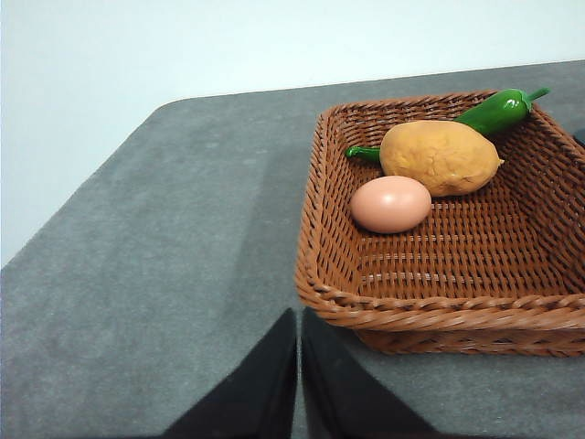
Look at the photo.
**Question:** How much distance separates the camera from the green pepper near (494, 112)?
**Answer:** The camera sees the green pepper near (494, 112) at a depth of 35.8 cm.

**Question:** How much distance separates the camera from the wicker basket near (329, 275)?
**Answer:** The camera sees the wicker basket near (329, 275) at a depth of 24.0 cm.

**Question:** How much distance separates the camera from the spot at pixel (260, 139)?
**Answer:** The camera sees the spot at pixel (260, 139) at a depth of 53.3 cm.

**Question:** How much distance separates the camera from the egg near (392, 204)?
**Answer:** The camera sees the egg near (392, 204) at a depth of 29.6 cm.

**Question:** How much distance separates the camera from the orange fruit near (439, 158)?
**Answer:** The camera sees the orange fruit near (439, 158) at a depth of 31.8 cm.

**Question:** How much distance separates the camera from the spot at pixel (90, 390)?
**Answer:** The camera sees the spot at pixel (90, 390) at a depth of 24.5 cm.

